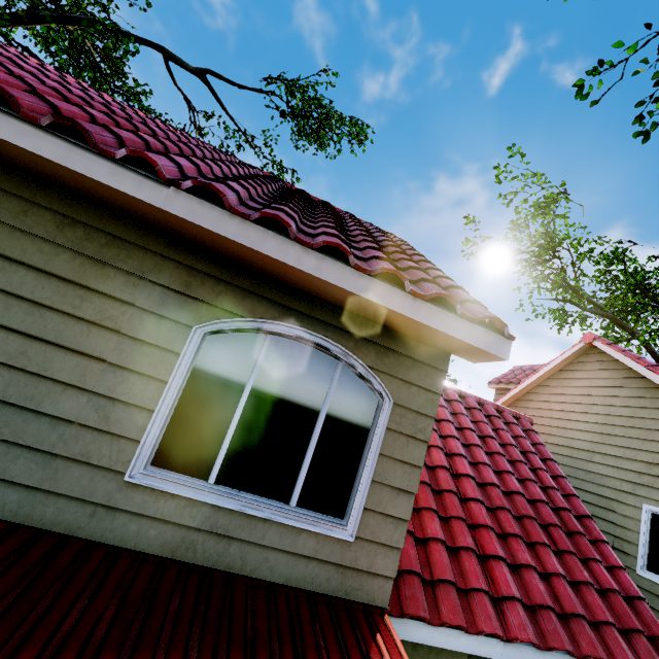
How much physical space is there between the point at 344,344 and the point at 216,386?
1.24 m

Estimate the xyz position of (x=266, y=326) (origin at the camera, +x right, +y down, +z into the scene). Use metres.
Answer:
(-0.59, -0.02, 3.05)

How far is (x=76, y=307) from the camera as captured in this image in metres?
2.66

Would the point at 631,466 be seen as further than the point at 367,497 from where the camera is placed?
Yes

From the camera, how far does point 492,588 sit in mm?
4285

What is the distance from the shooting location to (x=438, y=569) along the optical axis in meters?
4.09

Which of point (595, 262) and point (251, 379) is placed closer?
point (251, 379)

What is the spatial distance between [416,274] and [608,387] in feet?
28.4

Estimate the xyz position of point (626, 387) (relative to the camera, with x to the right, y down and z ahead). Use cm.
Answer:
(756, 148, 838)

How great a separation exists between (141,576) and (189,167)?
3350 mm

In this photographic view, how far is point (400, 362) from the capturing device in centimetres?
337

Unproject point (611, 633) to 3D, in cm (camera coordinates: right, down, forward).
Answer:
(380, 410, 444)

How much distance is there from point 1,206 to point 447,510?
20.3 feet

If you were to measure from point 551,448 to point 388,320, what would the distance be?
30.9 ft

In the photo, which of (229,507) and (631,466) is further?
(631,466)

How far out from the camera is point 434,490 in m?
5.22

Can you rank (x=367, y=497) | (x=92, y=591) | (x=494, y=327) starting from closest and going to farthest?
(x=92, y=591)
(x=367, y=497)
(x=494, y=327)

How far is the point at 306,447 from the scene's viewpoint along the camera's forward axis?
3043 millimetres

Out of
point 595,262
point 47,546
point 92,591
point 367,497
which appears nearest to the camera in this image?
point 92,591

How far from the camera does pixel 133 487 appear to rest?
8.50ft

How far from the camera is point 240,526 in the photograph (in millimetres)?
2748

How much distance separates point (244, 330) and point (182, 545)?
1.80 metres

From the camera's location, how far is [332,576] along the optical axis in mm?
2887
